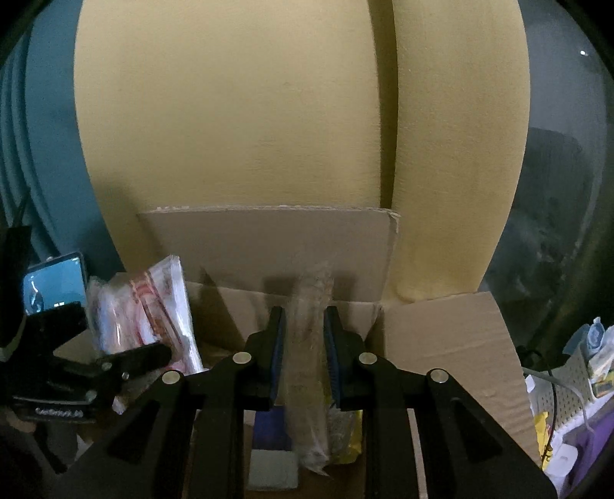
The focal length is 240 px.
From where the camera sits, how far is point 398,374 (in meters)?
0.064

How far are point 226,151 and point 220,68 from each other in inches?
2.77

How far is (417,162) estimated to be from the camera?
133mm

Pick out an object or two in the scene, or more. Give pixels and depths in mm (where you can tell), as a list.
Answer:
- clear-wrapped packet (307, 346)
- yellow cushion (230, 115): 154 mm

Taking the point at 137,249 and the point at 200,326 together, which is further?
the point at 200,326

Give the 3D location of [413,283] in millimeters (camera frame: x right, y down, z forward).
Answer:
(101, 30, 200)

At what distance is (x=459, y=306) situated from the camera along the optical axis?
180 mm

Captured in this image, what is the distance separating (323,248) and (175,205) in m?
0.149

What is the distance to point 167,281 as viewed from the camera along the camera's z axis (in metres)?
0.161

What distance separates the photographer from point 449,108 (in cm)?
10.1

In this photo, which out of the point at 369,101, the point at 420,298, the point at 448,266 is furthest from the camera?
the point at 420,298

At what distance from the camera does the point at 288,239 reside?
0.644 ft

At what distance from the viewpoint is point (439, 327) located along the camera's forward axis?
0.567ft

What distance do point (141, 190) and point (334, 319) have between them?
23.1 cm

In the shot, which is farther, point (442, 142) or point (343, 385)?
point (442, 142)

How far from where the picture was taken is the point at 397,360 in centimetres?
16.5

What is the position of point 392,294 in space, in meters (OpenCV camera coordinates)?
(0.086, 0.042, 0.217)

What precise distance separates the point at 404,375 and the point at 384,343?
130mm
